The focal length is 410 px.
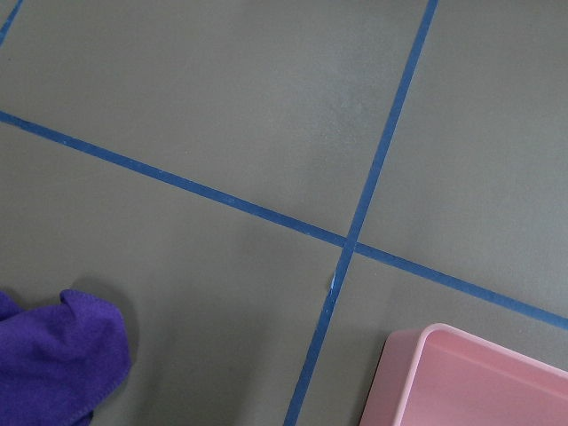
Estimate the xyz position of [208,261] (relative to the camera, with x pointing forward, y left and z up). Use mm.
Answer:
(378, 71, -46)

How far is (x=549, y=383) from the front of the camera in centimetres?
35.0

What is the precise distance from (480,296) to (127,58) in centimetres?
41.8

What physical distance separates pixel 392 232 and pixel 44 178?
0.334 m

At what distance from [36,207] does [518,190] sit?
1.518ft

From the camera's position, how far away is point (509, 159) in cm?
41.0

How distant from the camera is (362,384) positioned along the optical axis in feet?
1.178

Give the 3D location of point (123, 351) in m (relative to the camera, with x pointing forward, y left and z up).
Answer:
(0.342, 0.135, -0.116)

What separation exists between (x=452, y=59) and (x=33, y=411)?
507mm

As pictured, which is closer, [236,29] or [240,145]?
[240,145]

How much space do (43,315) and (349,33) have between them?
396 millimetres

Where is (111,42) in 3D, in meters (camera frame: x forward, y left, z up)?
(0.424, 0.180, 0.175)

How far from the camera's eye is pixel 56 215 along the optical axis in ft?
1.254

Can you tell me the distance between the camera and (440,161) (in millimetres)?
407

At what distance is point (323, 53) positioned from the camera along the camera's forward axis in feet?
1.407

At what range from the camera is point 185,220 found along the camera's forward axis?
1.265 feet

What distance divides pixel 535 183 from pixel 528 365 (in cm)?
20.5

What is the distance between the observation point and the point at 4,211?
1.250 ft

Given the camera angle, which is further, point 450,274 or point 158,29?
point 158,29

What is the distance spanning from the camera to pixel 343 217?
1.283 ft

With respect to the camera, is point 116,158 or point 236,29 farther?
point 236,29
